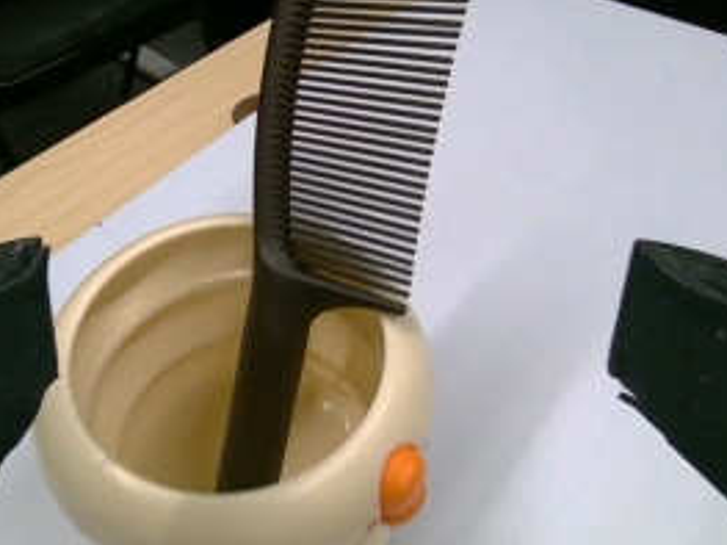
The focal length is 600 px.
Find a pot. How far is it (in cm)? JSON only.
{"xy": [205, 521], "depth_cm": 12.3}
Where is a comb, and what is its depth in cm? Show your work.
Pixel: (333, 164)
Opposite edges: (255, 188), (419, 225)
Span in pixels = sqrt((419 - 255)^2 + (225 - 188)^2) = 168 px
Real span ≈ 4.1 cm
Depth = focal length * real span / span in pixels = 600 * 4.1 / 168 = 14.6 cm
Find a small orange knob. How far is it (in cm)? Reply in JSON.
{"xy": [404, 477], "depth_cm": 13.2}
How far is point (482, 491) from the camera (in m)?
0.220
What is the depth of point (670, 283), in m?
0.083
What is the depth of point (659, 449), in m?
0.228
